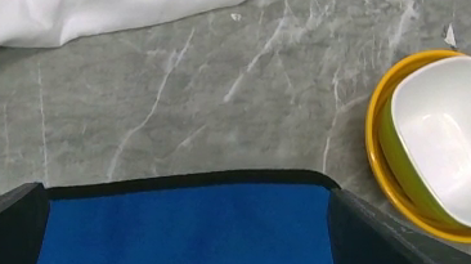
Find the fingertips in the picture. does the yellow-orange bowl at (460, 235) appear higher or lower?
lower
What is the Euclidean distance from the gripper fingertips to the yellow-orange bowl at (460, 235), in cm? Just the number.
22.3
